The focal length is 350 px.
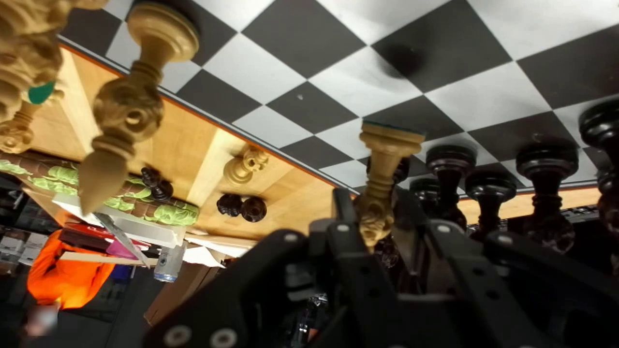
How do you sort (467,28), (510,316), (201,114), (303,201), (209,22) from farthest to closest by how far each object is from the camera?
1. (303,201)
2. (201,114)
3. (209,22)
4. (467,28)
5. (510,316)

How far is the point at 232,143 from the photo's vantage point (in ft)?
1.029

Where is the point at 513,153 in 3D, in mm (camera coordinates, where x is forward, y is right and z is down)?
(199, 114, -11)

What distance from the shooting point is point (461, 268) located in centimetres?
9.7

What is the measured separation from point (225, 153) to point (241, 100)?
142 mm

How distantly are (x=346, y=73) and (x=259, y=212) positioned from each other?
0.313 metres

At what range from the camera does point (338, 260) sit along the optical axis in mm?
102

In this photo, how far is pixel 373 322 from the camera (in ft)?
0.247

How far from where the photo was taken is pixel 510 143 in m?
0.191

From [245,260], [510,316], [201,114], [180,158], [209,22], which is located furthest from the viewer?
[180,158]

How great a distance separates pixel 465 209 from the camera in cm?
33.2

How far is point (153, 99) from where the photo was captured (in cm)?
13.9

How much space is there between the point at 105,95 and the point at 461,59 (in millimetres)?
138

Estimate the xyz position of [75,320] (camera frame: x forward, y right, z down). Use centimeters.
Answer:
(400.5, -264.4, 165.9)

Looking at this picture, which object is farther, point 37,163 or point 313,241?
point 37,163

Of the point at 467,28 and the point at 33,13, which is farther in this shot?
the point at 467,28

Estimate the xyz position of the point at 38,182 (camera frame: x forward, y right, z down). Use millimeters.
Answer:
(551, -420, 13)

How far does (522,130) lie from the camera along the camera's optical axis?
178mm

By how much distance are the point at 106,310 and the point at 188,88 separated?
15.906ft

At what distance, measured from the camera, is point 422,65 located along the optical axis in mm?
150

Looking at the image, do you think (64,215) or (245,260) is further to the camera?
(64,215)

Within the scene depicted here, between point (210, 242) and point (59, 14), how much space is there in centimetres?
73.5

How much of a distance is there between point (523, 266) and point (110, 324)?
497.2cm
